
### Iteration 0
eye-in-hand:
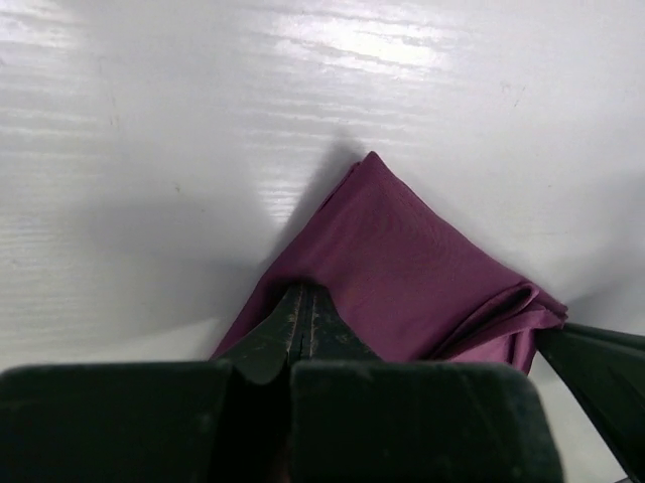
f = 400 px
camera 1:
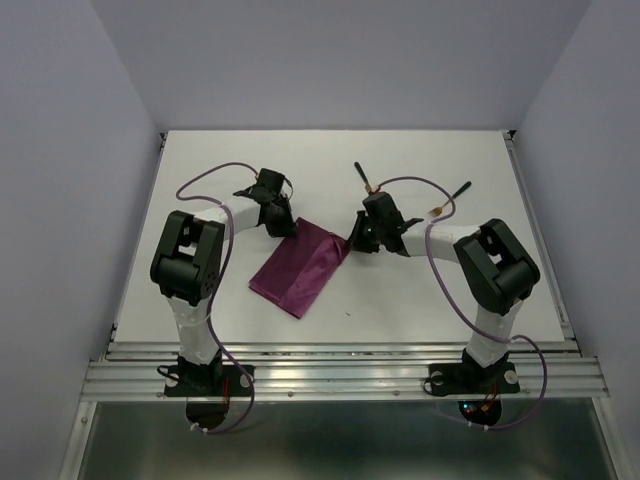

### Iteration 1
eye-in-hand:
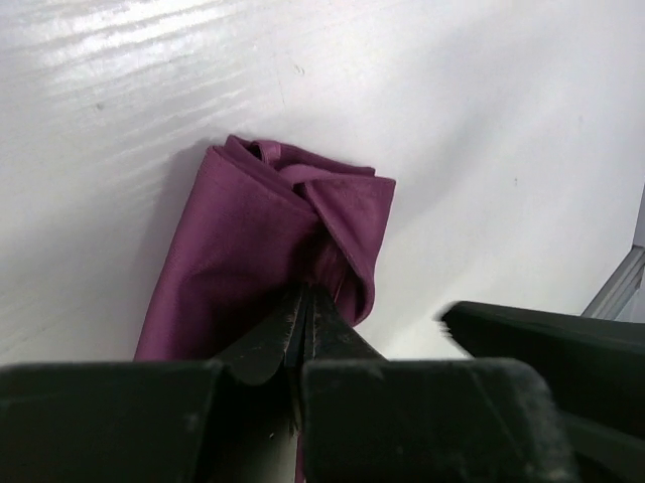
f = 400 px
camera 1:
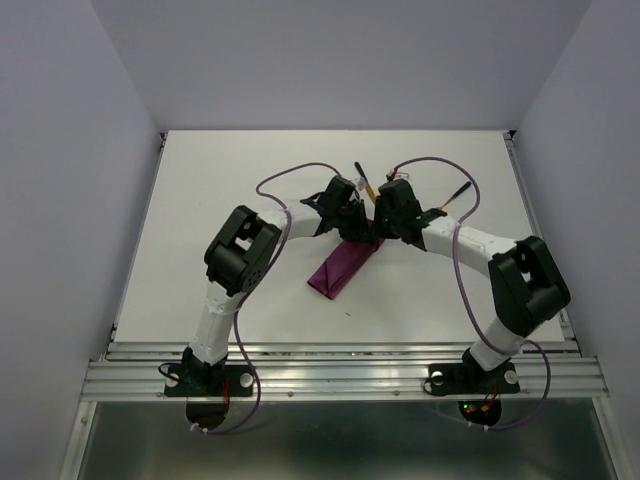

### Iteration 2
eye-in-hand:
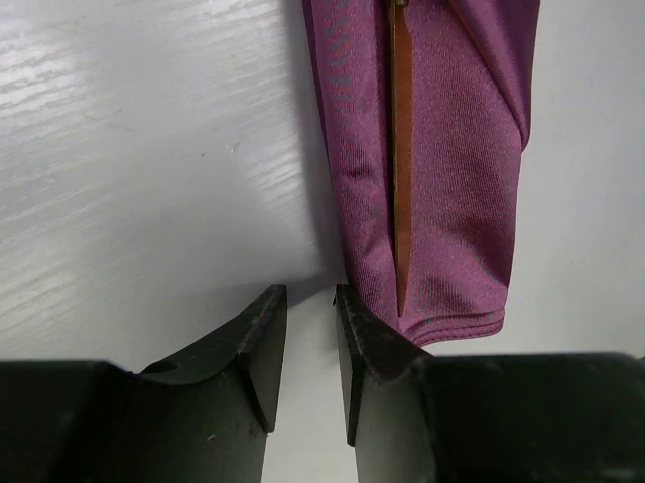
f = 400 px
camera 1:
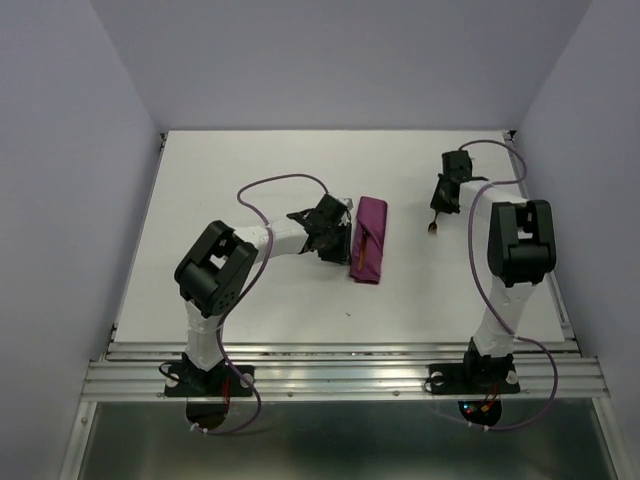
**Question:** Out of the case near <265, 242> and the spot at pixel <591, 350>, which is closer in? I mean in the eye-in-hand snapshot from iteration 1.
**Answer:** The spot at pixel <591, 350>

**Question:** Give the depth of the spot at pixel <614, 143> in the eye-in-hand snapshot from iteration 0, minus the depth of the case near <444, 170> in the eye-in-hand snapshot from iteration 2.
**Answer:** 3.0 cm

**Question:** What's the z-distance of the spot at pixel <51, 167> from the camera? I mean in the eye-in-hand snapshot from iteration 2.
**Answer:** 10.6 cm

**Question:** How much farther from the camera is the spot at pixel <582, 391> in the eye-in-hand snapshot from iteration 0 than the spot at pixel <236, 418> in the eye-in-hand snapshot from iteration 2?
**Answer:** 12.8 cm

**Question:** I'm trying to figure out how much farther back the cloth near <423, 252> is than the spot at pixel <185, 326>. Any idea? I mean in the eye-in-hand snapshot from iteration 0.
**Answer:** 2.4 cm

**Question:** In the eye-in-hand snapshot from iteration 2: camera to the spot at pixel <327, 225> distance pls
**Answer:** 14.8 cm

